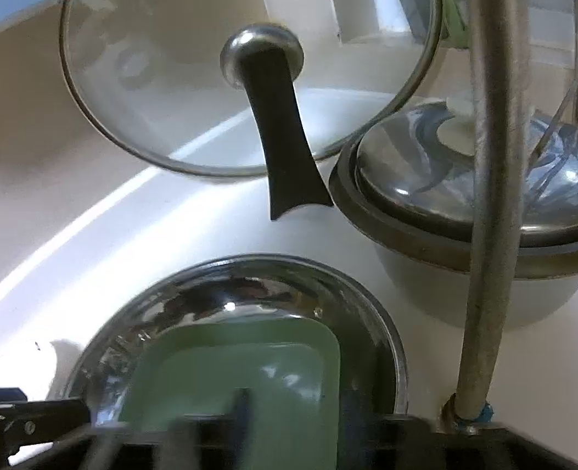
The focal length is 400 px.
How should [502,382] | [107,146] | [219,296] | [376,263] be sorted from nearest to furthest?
[502,382]
[219,296]
[376,263]
[107,146]

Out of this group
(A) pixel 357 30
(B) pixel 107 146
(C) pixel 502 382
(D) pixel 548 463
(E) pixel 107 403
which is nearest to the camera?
(D) pixel 548 463

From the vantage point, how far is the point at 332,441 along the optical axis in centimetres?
18.4

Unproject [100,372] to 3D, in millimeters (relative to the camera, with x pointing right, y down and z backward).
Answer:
(-128, 88, -244)

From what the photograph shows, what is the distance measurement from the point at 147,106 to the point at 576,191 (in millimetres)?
384

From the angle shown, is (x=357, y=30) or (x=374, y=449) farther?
(x=357, y=30)

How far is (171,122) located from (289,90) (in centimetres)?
17.8

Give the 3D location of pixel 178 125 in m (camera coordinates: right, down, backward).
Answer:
(-0.121, -0.123, -0.432)

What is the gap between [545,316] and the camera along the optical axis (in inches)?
8.85

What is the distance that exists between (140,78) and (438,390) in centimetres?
38.6

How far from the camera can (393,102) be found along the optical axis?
40.1 centimetres

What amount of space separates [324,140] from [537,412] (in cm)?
38.0

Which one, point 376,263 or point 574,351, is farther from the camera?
point 376,263

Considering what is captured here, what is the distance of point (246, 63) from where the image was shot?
287 millimetres

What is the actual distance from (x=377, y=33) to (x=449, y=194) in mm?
350

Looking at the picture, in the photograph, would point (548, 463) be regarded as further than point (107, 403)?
No

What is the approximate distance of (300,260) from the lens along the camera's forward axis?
271 millimetres

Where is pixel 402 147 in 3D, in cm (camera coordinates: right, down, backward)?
(6.8, -5.4, -24.1)

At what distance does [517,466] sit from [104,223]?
397 millimetres

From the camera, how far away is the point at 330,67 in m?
0.47

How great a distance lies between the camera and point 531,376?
0.659 ft

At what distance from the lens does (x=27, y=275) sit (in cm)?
33.0

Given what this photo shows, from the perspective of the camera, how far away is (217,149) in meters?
0.46
